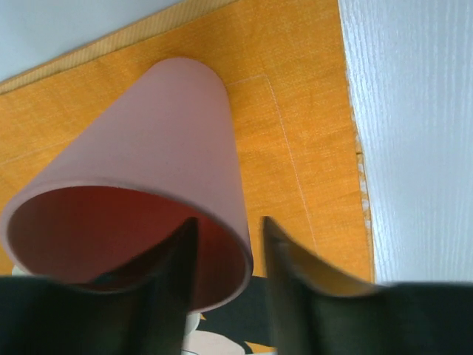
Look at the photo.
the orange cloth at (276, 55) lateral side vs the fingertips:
Right.
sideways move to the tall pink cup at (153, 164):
2.1cm left.
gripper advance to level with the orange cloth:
9.4cm.
